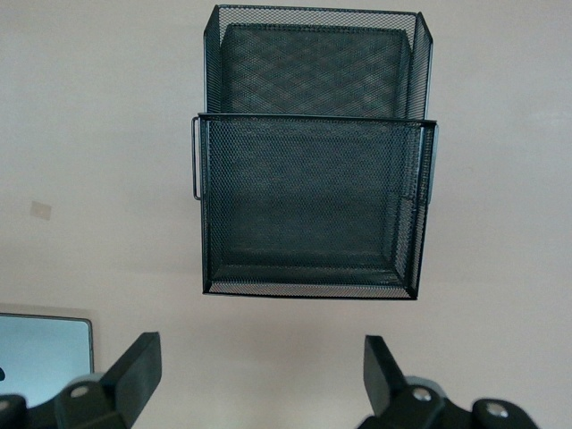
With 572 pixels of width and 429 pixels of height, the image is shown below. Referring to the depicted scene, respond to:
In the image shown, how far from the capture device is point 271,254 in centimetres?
53.9

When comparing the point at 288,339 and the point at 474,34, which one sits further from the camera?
the point at 288,339

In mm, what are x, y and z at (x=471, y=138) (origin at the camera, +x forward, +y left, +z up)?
(510, -272, 114)

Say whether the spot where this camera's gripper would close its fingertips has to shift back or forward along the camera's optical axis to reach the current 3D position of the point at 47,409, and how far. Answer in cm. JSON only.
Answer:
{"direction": "back", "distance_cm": 6.1}

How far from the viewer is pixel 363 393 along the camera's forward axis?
593mm

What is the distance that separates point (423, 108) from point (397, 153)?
0.126 m

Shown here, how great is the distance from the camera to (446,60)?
48.8cm

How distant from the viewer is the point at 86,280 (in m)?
0.553

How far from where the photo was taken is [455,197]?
0.528 m

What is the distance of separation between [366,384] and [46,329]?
2.028 ft

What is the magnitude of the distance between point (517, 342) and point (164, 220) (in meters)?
0.614

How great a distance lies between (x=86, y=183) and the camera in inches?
20.53

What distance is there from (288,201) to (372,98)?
192 mm

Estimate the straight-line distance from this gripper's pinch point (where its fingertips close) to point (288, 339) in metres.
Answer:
0.434

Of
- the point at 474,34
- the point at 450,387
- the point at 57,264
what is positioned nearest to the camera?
the point at 474,34

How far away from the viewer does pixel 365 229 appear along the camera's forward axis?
53.1cm

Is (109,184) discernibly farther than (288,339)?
No

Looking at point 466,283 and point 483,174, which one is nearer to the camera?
point 483,174

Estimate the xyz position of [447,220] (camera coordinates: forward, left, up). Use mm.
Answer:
(535, -247, -7)

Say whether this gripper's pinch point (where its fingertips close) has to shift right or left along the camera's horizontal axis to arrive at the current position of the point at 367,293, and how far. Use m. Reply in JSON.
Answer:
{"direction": "right", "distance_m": 0.103}

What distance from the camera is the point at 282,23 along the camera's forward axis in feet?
1.558

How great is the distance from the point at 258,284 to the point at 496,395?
0.492 meters

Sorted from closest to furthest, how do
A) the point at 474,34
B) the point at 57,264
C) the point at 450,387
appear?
the point at 474,34 → the point at 57,264 → the point at 450,387

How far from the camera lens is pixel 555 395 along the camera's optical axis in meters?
0.594

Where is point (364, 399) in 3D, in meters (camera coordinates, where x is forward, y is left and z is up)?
(0.595, -0.131, -0.319)

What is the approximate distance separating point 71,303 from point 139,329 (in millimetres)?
117

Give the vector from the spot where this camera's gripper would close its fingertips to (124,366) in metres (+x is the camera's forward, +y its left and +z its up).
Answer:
(-0.044, 0.047, 0.007)
